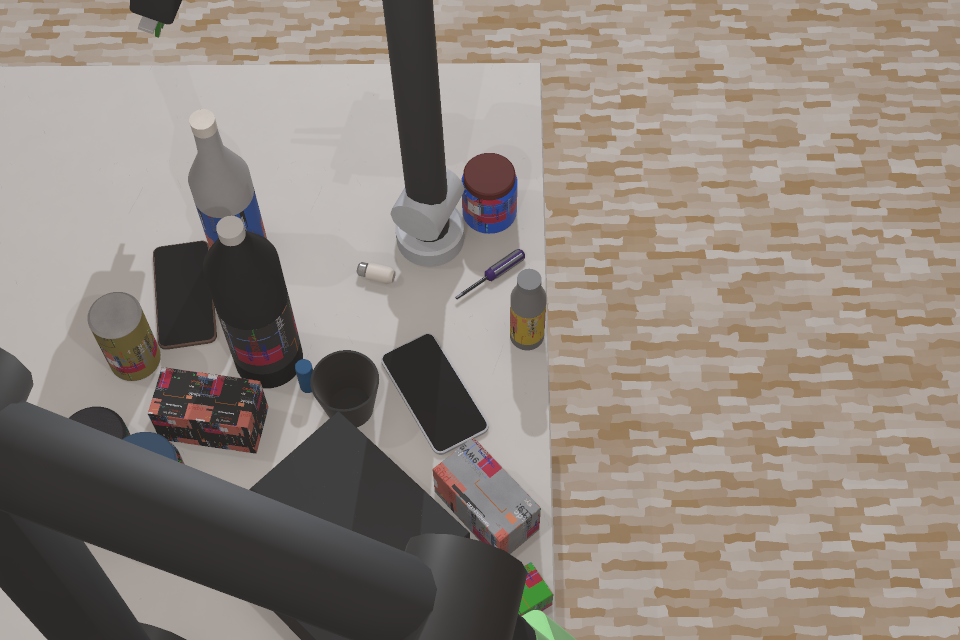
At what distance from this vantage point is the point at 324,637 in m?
1.570

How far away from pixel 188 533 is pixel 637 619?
1.528 meters

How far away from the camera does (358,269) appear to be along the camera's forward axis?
1.886 meters

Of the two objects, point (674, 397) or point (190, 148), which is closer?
point (190, 148)

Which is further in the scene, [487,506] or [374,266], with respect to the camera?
[374,266]

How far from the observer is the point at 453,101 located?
2045 mm

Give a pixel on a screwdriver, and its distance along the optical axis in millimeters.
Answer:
(498, 269), 1887 millimeters

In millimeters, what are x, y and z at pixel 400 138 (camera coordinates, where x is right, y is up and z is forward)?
(-96, 218, 1713)

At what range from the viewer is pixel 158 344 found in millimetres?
1856

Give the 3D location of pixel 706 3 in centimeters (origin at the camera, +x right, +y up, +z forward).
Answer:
(48.4, 67.6, 304.6)

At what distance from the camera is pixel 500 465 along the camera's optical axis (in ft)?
5.544

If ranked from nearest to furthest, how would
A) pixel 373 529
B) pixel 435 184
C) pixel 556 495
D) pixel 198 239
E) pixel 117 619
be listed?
pixel 117 619, pixel 373 529, pixel 435 184, pixel 198 239, pixel 556 495

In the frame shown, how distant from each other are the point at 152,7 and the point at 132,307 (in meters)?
0.361

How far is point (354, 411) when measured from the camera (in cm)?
173.0

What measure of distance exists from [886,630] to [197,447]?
124.1 centimetres

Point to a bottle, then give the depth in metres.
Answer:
(252, 304), 1.639 metres

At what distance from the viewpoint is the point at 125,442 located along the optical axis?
3.254ft

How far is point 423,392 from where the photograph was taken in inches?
71.22

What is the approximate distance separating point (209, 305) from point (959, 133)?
1694 millimetres
